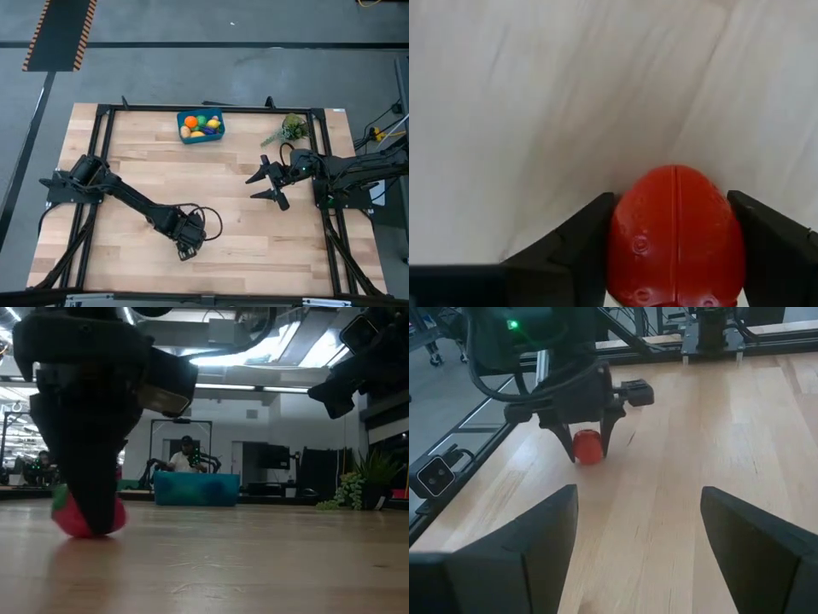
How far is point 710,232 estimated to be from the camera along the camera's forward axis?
75 millimetres

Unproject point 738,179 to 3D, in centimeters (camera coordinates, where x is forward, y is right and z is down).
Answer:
(11.1, 4.8, 1.0)

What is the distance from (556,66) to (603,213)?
0.051 m

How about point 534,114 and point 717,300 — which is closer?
point 717,300

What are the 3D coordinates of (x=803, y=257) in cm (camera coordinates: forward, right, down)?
(5.8, 3.9, 2.1)

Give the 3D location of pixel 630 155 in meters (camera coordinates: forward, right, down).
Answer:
(0.108, 0.006, 0.001)

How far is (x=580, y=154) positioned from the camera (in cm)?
10.8

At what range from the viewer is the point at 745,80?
0.103 meters

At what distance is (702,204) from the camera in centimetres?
8.0

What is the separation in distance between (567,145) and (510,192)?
1.04 inches

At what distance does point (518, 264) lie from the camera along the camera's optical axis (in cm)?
5.9

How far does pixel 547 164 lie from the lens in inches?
4.26

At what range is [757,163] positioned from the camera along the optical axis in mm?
109

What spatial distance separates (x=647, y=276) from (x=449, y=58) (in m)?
0.091

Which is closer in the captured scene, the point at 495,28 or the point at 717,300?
the point at 717,300

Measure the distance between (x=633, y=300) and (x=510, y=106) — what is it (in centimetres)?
7.2

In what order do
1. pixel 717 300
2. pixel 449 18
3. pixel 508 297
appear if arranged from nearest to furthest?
pixel 508 297 < pixel 717 300 < pixel 449 18

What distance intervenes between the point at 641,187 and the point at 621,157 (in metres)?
0.023

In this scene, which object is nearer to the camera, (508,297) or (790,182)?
(508,297)

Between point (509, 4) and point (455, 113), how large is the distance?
40mm

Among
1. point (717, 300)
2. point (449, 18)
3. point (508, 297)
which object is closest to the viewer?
point (508, 297)

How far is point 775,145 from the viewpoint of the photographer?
0.108m

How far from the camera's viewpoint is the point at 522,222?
0.369 feet
